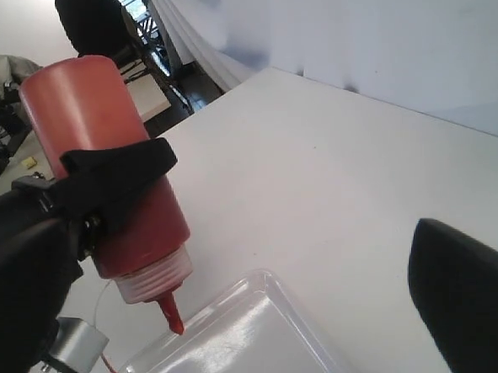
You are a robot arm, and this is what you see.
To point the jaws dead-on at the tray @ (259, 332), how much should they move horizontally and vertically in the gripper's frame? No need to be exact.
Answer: Move the gripper 1 inch right and 8 inches down.
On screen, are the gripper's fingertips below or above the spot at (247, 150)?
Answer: The gripper's fingertips appear below the spot at (247, 150) in the picture.
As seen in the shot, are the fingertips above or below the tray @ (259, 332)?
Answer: The fingertips appear above the tray @ (259, 332) in the shot.
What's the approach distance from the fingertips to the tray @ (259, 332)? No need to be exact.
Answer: 8 inches or so.
